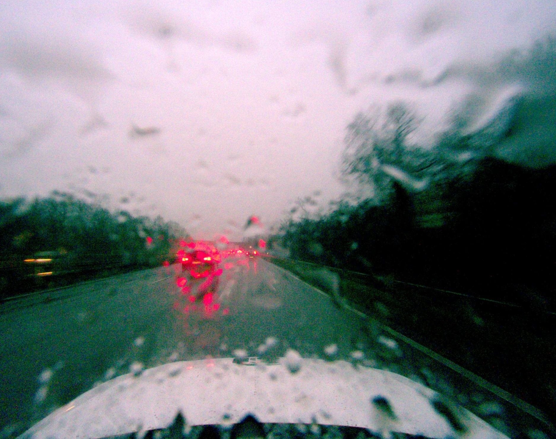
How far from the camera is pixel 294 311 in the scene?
22.7ft

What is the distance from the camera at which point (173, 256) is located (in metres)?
14.8

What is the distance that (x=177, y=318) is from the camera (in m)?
6.45

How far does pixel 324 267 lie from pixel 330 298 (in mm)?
25935

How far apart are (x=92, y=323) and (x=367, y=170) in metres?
7.07

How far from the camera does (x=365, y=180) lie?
23.4ft

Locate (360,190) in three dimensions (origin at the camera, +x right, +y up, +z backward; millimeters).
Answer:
(1916, 649, -7131)

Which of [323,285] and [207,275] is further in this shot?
[207,275]

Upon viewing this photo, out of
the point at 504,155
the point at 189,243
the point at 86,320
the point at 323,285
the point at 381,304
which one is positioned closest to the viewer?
the point at 86,320

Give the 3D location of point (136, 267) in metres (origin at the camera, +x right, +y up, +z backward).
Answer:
(-11.91, -3.98, -22.85)

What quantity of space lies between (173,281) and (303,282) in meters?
6.72

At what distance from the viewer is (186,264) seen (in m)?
14.7

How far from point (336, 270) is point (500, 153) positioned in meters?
27.5

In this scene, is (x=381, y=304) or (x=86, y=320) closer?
(x=86, y=320)

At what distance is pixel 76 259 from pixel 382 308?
16884mm

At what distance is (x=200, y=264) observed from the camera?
48.9ft

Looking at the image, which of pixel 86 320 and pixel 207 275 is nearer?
pixel 86 320

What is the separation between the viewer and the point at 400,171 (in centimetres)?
705

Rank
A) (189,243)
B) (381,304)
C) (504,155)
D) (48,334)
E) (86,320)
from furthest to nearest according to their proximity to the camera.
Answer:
(189,243), (381,304), (504,155), (86,320), (48,334)

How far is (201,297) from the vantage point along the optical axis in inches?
574

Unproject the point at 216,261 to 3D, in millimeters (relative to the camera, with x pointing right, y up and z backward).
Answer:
(-3360, -2258, -15270)

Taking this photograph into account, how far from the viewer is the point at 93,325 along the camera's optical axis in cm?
546

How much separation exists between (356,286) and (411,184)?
6.41 meters
